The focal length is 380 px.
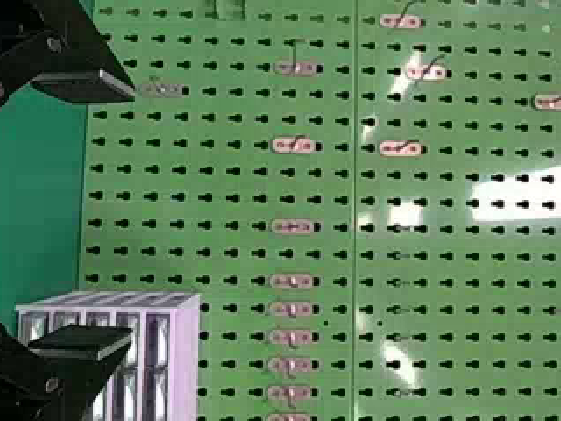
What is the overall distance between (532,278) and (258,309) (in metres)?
0.520

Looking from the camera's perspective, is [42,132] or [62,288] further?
[62,288]

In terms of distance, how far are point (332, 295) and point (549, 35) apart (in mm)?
661

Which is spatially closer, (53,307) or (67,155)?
(53,307)

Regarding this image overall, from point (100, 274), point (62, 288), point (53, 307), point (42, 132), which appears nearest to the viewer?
point (53, 307)

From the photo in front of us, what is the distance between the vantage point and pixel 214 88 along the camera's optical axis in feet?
2.366

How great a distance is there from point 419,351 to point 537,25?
0.673m

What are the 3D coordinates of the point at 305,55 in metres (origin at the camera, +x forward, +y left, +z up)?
(0.721, -0.050, 0.296)

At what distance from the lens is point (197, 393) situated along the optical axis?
0.669 metres

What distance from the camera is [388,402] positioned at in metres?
0.676

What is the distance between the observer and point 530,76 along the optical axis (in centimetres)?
70.6

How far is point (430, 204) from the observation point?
0.696m

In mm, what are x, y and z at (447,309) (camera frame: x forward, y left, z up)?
(699, -319, -189)

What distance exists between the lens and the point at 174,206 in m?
0.707

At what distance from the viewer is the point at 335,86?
2.342 feet

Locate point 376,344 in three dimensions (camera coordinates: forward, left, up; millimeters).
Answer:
(683, -176, -247)

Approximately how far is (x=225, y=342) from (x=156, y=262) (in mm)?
192

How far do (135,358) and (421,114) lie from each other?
0.634 meters

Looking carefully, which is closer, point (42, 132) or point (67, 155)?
point (42, 132)

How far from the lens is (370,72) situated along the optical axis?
0.741 meters

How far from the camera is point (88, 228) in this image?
70.7 cm

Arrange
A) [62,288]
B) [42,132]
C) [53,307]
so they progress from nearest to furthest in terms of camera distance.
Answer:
[53,307] < [42,132] < [62,288]

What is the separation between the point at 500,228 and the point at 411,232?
0.179 m
